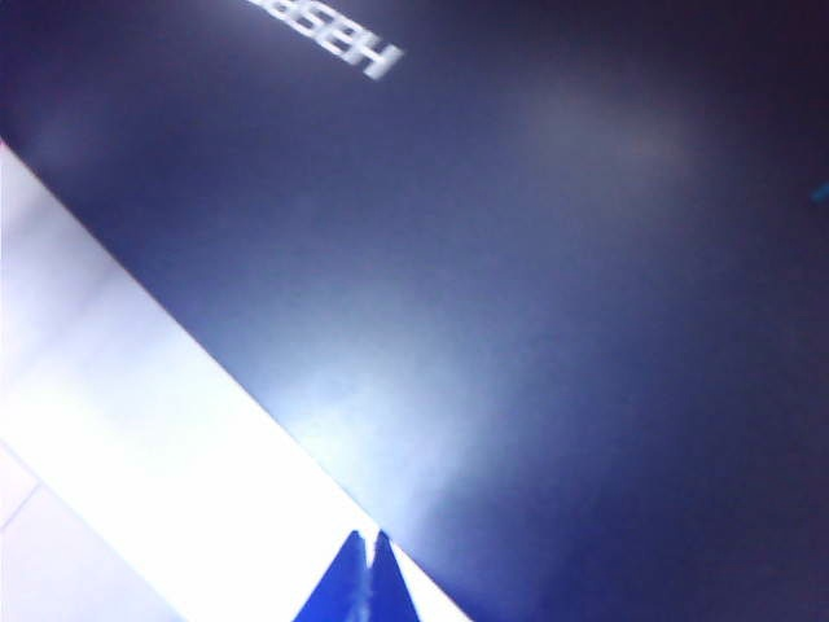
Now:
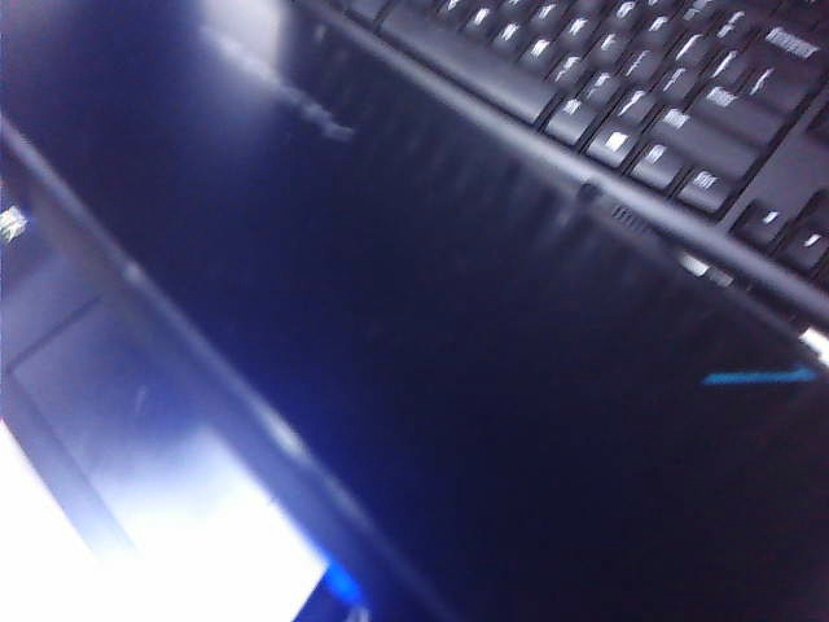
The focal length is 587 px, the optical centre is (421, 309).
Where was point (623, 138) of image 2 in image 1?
out of view
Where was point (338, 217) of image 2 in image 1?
out of view
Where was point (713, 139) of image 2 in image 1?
out of view
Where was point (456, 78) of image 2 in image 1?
out of view
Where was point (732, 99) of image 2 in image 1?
out of view
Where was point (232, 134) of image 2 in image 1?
out of view
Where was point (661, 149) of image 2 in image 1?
out of view
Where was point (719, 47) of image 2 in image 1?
out of view
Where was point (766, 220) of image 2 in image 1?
out of view
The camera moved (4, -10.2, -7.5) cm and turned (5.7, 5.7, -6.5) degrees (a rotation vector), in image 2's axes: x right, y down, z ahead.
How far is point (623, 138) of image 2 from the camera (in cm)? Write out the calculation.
In image 1: out of view, so can't triangulate
Depth by eye ≈ 28.5 cm
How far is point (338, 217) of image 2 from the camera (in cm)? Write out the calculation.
In image 1: out of view, so can't triangulate
Depth by eye ≈ 26.6 cm
